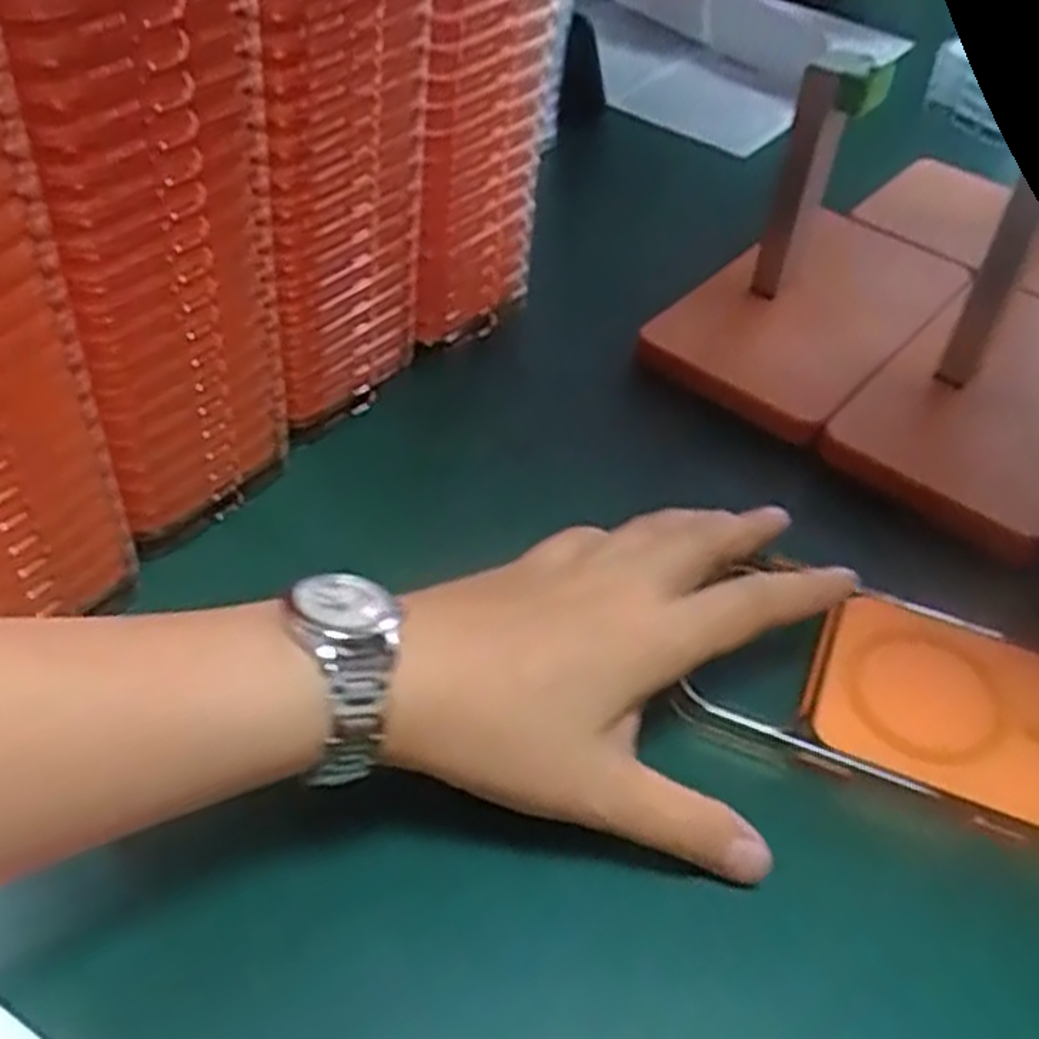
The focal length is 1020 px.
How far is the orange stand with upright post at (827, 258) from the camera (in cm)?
47.2
